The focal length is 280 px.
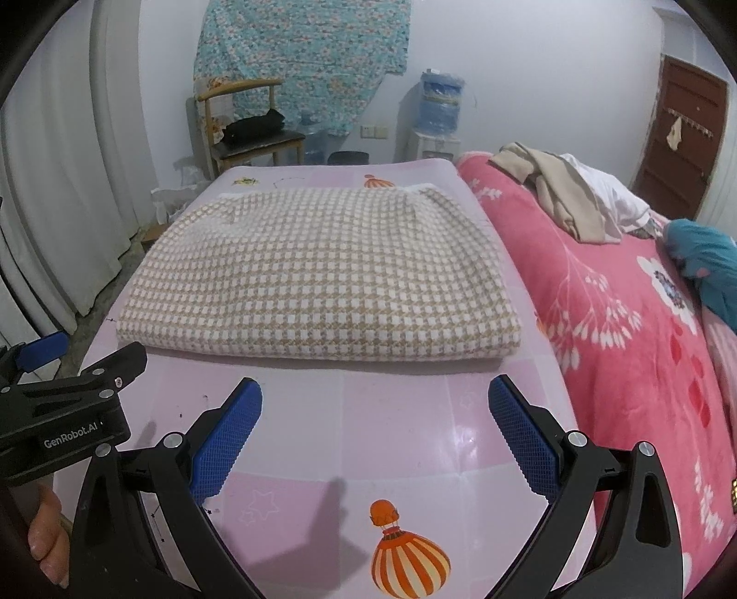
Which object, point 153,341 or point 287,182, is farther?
point 287,182

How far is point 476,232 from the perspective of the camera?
327 mm

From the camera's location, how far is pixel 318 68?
116.2 cm

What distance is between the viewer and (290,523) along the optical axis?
157mm

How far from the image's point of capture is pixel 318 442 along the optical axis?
20.3cm

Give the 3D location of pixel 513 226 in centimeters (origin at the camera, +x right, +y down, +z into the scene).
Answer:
(22.9, -12.8, 41.7)

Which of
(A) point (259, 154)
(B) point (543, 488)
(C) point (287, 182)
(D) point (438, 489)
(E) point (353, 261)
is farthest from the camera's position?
(A) point (259, 154)

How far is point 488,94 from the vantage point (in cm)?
128.1

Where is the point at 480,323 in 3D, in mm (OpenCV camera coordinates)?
(97, 19, 247)

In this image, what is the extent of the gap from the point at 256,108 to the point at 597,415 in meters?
1.92

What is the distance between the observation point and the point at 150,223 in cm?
109.1

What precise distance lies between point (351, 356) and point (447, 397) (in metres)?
0.09

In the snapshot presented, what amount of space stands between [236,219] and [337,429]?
31.0 cm

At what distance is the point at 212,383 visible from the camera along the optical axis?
0.732 ft

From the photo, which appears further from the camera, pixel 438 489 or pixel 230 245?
pixel 230 245

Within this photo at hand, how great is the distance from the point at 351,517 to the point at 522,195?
565 millimetres

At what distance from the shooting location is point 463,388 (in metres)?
0.24
